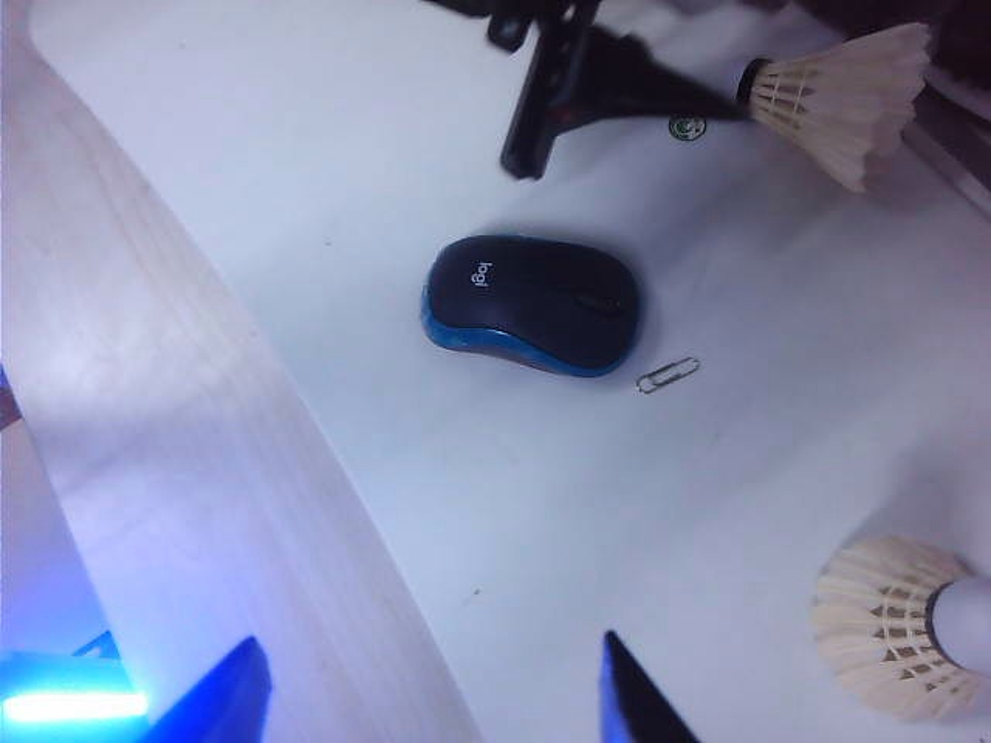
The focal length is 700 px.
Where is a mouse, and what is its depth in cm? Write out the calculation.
Location: (548, 305)
Endpoints: (426, 280), (637, 322)
Size in pixels = √((637 - 426)² + (322 - 280)²) = 215 px
Real size ≈ 9.3 cm
Depth = focal length × real size / size in pixels = 700 × 9.3 / 215 = 30.3 cm
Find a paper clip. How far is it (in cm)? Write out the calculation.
Location: (678, 370)
Endpoints: (638, 387), (698, 361)
Size in pixels = √((698 - 638)² + (387 - 361)²) = 65 px
Real size ≈ 2.8 cm
Depth = focal length × real size / size in pixels = 700 × 2.8 / 65 = 30.2 cm
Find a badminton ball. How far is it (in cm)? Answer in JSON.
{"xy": [838, 101], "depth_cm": 29.0}
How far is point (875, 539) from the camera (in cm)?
27.2
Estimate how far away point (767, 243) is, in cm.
32.2
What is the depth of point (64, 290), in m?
0.436
